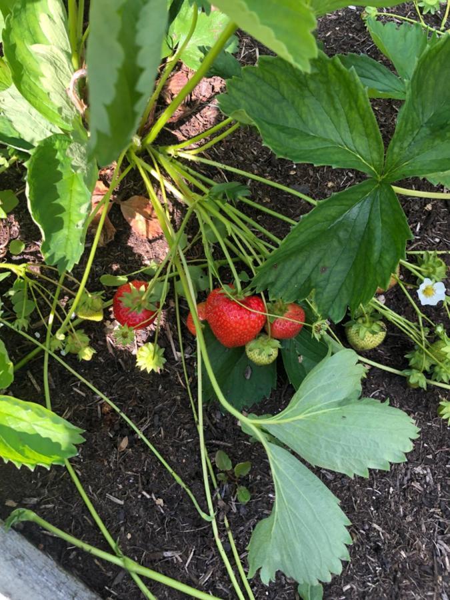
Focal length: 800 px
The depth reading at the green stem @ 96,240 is 43.1 cm.
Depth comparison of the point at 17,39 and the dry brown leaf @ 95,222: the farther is the dry brown leaf @ 95,222.
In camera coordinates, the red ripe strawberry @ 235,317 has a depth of 41.5 cm.
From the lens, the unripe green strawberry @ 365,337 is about 46.4 cm away.
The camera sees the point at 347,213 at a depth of 39.3 cm.
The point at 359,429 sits 38.4 cm from the camera.
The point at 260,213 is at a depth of 49.9 cm.
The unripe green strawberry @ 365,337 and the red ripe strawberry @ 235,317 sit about 9.1 cm from each other.
